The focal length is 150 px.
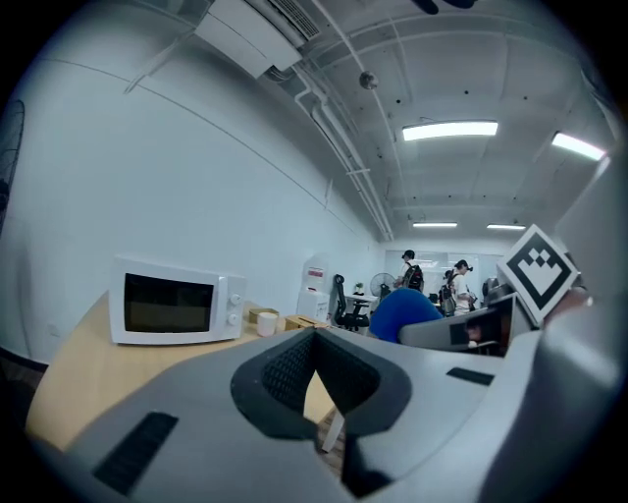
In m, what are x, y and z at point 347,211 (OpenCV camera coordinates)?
(0.716, -0.910, 3.061)

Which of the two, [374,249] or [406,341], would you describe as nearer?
[406,341]

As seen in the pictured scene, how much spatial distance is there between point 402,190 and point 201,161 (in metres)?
4.59

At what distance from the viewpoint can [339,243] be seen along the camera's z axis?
2749 millimetres

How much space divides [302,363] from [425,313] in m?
0.15

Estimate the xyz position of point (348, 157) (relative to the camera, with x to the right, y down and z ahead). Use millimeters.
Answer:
(540, -1515, 2055)

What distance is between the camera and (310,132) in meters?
2.04

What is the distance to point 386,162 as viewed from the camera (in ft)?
9.79

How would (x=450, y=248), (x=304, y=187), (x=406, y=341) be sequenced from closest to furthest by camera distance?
(x=406, y=341) < (x=304, y=187) < (x=450, y=248)

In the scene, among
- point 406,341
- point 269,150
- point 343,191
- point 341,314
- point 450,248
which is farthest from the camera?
point 450,248

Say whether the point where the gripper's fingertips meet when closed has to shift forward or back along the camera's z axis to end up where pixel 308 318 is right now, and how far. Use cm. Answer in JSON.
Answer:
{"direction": "forward", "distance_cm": 58.6}

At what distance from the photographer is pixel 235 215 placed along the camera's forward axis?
121.1 cm

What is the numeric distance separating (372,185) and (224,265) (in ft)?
8.80

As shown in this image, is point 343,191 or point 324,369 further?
point 343,191

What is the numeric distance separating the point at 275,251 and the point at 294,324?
3.566ft

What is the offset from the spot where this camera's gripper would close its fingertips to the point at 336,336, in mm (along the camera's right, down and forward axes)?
(7, 3, -17)

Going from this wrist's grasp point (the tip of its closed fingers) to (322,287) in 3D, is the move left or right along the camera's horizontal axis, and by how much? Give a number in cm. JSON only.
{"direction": "right", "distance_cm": 9.3}

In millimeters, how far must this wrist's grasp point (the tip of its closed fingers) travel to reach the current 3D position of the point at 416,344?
108

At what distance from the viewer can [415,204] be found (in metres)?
4.13

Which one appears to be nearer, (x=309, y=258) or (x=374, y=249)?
(x=309, y=258)

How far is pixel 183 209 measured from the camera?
0.86 metres

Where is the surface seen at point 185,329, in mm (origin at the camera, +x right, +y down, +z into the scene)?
(-418, 246, 362)

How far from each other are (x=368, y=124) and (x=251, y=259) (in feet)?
9.58

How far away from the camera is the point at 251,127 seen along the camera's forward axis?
4.098 ft

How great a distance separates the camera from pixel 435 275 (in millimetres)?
4173

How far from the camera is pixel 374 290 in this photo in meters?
4.29

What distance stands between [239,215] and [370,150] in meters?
3.05
